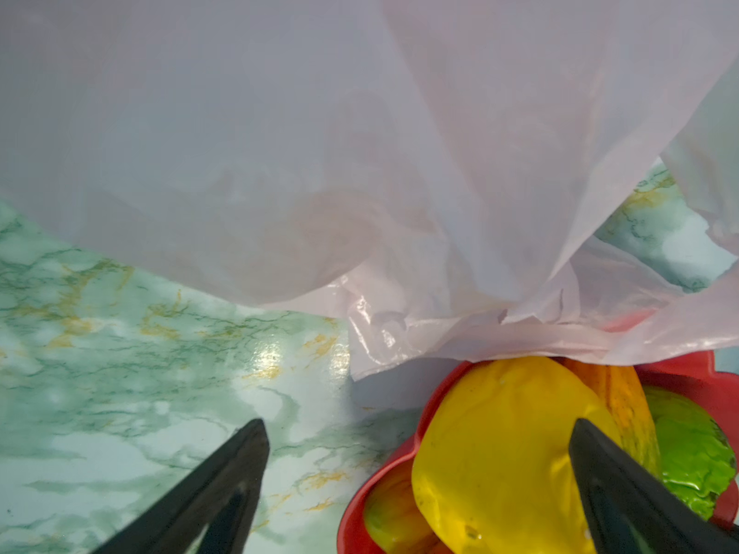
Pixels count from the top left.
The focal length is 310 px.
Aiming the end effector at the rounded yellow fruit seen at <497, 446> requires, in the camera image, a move down.
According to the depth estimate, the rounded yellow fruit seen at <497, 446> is 4 inches from the camera.
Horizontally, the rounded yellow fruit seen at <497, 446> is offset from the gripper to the right.
